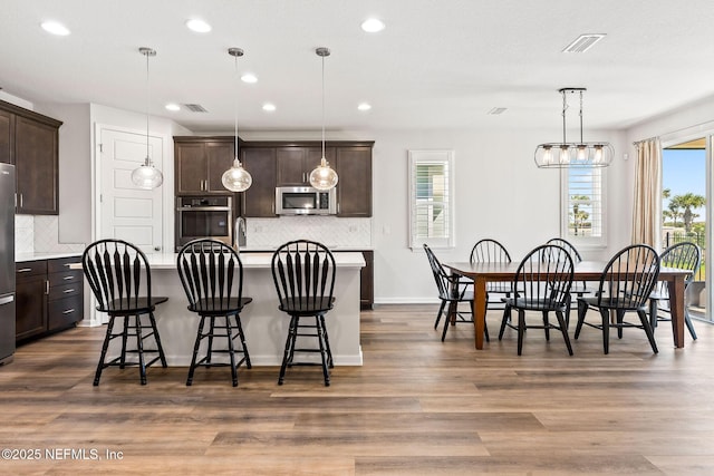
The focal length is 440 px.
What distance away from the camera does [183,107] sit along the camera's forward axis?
5305 millimetres

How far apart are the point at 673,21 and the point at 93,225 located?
586cm

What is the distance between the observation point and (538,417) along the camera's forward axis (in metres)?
2.56

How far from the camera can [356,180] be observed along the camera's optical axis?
6.17m

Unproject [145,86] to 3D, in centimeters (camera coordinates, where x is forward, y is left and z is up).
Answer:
(448, 217, 156)

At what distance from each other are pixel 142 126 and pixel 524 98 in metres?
4.68

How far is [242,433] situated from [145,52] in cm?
307

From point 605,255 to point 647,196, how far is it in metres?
1.13

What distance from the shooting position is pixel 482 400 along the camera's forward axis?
2814 millimetres

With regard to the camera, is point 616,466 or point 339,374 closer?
point 616,466

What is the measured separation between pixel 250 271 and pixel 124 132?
3.17m

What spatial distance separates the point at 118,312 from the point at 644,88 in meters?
5.33

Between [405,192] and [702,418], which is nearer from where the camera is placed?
[702,418]

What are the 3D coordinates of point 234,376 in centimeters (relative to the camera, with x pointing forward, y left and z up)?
(307, 86, -97)

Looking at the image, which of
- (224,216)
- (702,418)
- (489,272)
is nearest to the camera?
(702,418)

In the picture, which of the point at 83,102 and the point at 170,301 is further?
the point at 83,102

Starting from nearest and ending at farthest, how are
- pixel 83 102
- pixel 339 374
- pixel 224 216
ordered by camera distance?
1. pixel 339 374
2. pixel 83 102
3. pixel 224 216

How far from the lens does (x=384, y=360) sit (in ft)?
12.1

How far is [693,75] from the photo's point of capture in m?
4.14

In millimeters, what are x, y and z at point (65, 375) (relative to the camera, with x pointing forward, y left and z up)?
(3344, 2232, -1050)

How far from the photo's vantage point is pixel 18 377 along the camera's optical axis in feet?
10.8

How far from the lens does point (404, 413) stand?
2635mm

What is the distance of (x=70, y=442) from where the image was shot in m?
2.29
